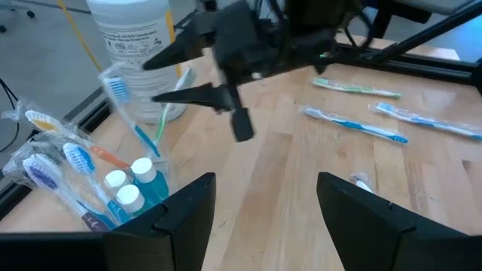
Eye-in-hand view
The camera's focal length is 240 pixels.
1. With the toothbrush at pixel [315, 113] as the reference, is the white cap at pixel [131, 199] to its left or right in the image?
left
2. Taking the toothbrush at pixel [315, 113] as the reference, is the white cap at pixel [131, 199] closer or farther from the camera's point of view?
closer
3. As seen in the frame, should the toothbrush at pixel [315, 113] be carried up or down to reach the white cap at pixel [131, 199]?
down
